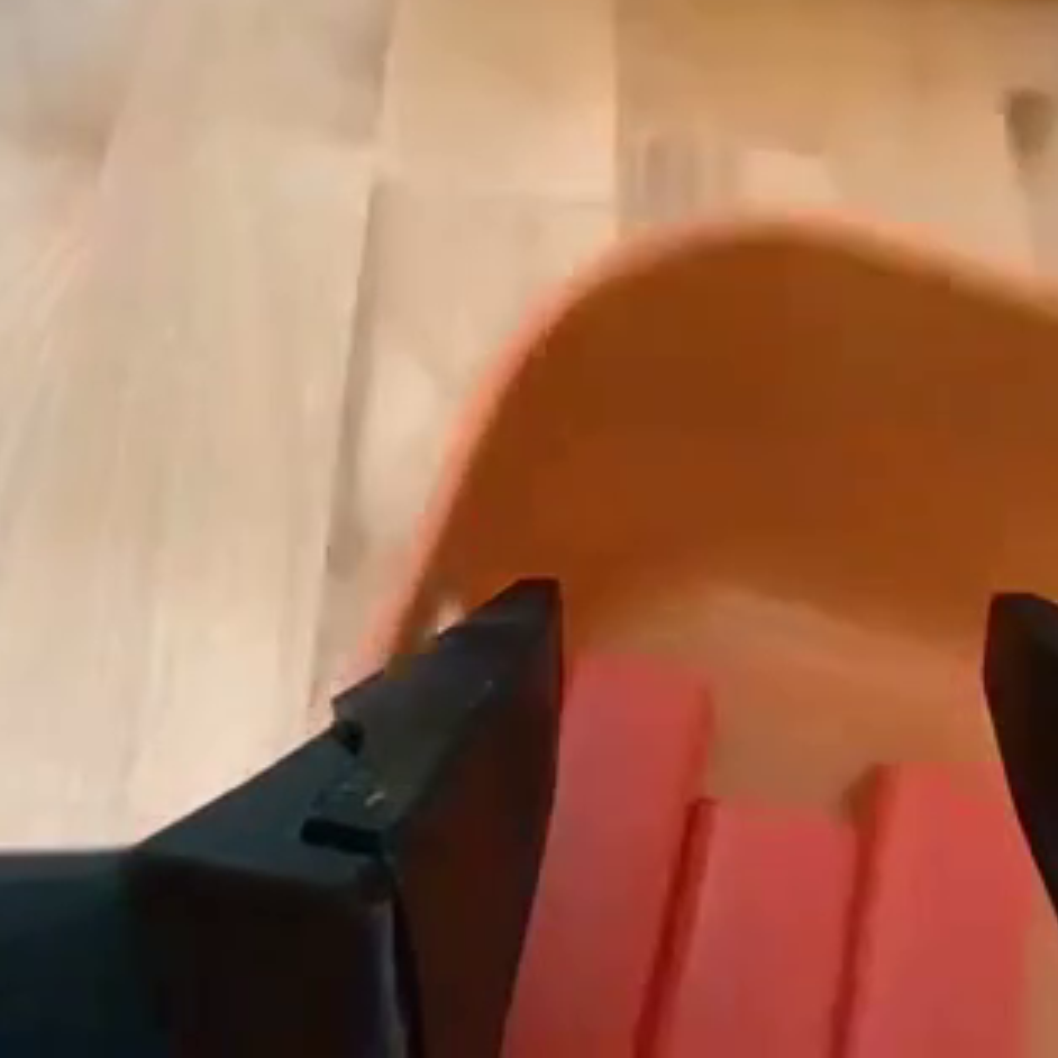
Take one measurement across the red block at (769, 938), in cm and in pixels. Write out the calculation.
Real span ≈ 2.4 cm
Opposite edges: (674, 926), (844, 948)
Apparent span = √((844 - 674)² + (948 - 926)²) = 171 px
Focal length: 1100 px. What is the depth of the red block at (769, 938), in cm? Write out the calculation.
Depth = focal length × real span / apparent span = 1100 × 2.4 / 171 = 15.4 cm
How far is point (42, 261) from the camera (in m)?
0.183
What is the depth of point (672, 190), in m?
0.222
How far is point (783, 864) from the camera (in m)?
0.153
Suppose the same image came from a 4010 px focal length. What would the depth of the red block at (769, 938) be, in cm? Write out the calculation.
Depth = focal length × real span / apparent span = 4010 × 2.4 / 171 = 56.3 cm
